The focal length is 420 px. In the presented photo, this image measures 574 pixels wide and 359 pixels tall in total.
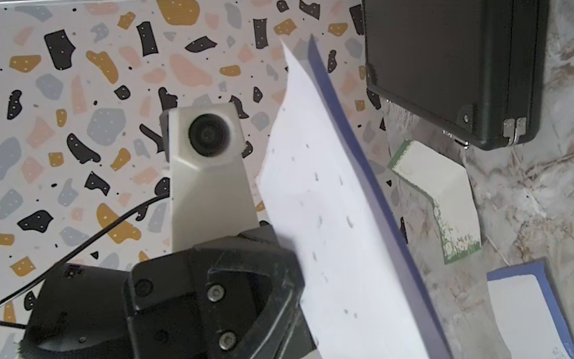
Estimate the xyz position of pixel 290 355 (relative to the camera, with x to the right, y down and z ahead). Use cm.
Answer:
(0.4, 7.9, 21.4)

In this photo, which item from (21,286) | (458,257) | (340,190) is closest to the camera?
(340,190)

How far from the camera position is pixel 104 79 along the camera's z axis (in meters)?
0.78

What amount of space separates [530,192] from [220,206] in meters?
0.28

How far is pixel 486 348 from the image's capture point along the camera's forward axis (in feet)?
1.64

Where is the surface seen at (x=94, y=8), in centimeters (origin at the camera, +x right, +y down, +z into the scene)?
(-29.7, -26.1, 77.4)

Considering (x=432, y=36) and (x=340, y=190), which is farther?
(x=432, y=36)

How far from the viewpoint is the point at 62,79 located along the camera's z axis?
30.38 inches

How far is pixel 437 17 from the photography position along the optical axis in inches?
14.19

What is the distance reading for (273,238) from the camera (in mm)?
200

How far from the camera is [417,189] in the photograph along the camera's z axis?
1.946 feet

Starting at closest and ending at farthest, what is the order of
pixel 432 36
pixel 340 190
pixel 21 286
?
1. pixel 340 190
2. pixel 432 36
3. pixel 21 286

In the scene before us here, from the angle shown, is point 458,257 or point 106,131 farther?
point 106,131

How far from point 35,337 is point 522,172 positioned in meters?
0.38

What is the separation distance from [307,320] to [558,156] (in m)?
0.27

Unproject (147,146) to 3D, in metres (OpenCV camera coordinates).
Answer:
(-0.219, -0.053, 0.783)

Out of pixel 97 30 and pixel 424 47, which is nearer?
pixel 424 47

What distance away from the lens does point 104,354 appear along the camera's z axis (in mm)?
287

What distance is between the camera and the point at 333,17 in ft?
2.65

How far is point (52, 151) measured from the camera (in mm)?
772

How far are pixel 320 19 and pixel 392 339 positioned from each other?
2.496 ft

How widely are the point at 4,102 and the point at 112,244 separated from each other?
0.832ft

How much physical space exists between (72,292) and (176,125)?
117mm
